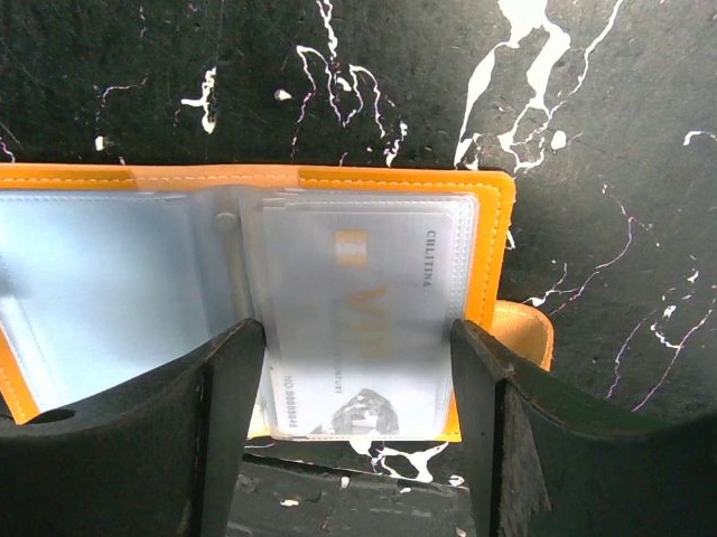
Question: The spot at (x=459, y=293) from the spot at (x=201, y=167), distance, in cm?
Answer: 8.1cm

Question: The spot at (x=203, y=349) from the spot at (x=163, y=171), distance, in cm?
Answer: 4.9cm

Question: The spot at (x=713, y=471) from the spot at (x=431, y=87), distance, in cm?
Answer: 10.3cm

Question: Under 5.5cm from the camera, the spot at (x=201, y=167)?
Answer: no

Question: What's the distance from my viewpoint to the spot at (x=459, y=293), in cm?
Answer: 14.3cm

